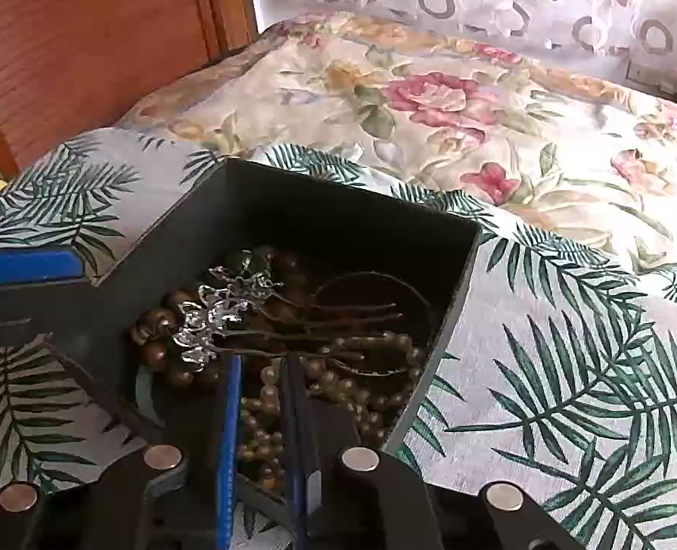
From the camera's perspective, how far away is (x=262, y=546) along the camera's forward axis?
6.01 inches

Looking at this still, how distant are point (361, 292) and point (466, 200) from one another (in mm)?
496

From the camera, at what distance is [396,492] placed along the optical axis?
7.3cm

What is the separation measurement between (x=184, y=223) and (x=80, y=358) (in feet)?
0.253

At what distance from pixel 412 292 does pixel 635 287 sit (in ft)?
0.440

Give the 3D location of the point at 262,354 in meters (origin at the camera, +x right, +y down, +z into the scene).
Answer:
(-0.031, 0.033, 0.190)

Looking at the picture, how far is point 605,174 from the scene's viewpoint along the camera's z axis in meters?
0.752

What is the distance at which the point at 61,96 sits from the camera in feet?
2.641

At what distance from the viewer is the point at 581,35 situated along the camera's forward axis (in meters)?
1.494

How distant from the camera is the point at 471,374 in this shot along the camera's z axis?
0.198 m

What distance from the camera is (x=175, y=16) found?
1.016 m

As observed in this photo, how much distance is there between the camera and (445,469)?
17.1 centimetres

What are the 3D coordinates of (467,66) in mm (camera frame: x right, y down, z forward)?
(341, -510, 1055)

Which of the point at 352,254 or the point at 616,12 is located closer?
the point at 352,254

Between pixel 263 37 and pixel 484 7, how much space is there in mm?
1009

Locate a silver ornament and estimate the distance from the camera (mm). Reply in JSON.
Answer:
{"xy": [225, 306], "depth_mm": 209}

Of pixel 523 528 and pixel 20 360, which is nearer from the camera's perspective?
pixel 523 528

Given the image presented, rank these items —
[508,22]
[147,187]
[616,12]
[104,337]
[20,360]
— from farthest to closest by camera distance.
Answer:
[508,22], [616,12], [147,187], [20,360], [104,337]
